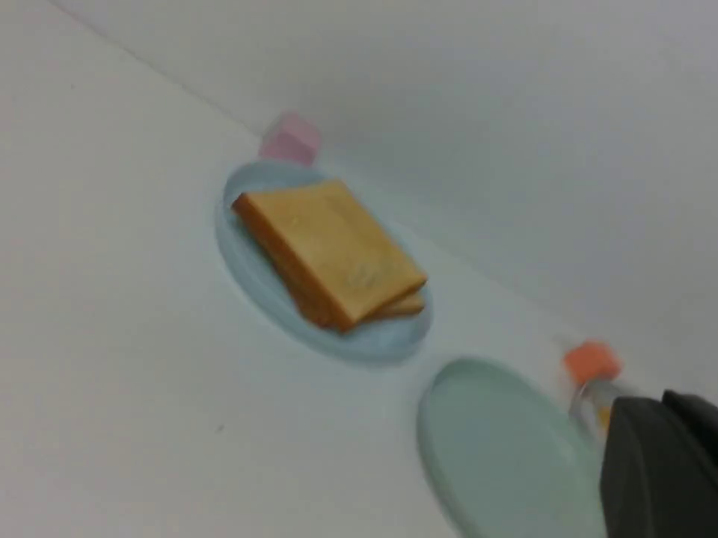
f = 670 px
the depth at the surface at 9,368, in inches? 11.9 inches
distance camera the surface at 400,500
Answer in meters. 0.379 meters
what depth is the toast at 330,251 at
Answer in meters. 0.448 meters
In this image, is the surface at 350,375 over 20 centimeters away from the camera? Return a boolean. true
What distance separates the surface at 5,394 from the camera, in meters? 0.296 meters
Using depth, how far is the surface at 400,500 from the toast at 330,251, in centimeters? 16.3 centimeters
